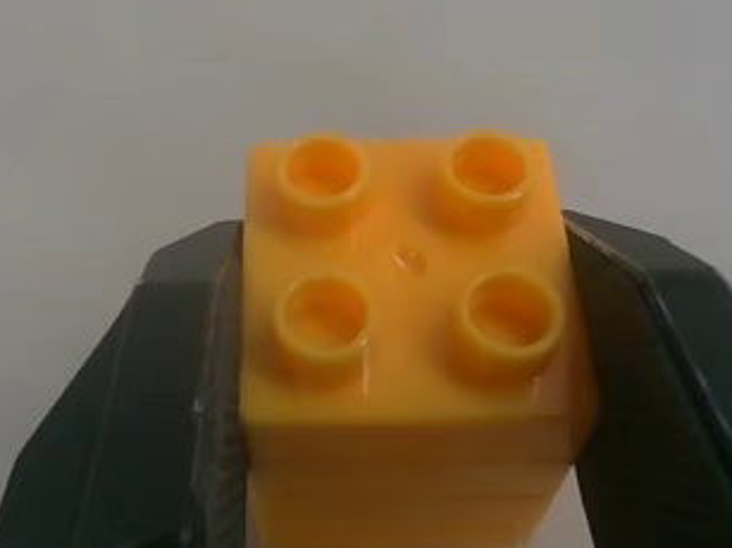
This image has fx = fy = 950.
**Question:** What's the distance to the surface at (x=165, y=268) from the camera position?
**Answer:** roughly 81 mm

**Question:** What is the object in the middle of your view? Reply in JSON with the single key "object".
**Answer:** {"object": "yellow-orange studded toy brick"}

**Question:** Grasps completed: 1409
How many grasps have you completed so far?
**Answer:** I have completed 1409 grasps.

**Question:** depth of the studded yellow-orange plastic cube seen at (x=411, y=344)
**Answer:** roughly 84 mm

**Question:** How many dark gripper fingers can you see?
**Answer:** Two fingers

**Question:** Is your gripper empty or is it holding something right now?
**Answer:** My gripper is holding something.

